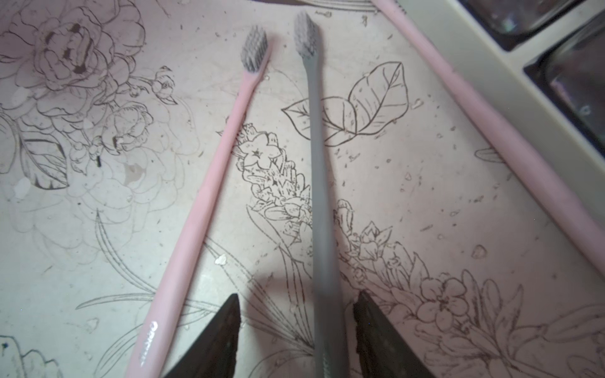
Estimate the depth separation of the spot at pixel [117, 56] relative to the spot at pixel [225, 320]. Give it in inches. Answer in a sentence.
I'd say 2.1 inches.
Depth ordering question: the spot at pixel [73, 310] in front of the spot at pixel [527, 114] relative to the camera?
Nope.
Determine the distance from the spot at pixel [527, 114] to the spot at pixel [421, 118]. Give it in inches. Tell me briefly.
Approximately 1.6 inches.
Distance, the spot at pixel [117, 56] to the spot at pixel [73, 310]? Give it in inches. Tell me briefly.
5.4 inches
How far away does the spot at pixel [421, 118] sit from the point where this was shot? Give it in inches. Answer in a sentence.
I'd estimate 4.2 inches.
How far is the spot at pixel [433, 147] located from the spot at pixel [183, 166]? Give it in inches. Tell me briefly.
5.1 inches or so.
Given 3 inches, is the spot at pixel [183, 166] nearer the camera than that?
Nope.
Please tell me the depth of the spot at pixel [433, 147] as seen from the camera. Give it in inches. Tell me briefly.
Estimated at 4.1 inches.
